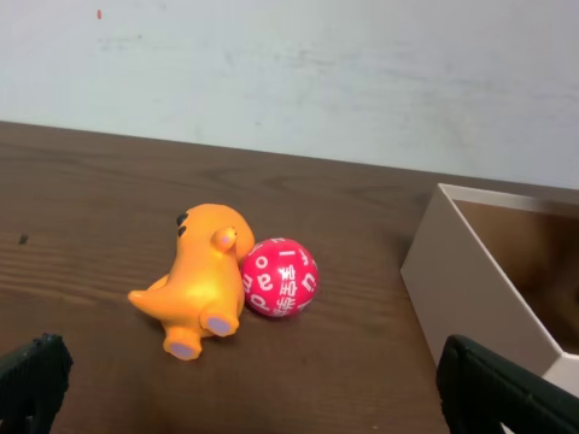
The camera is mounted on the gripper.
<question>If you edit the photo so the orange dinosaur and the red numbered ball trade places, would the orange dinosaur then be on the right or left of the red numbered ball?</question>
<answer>right</answer>
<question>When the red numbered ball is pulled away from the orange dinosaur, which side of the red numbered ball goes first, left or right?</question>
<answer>right</answer>
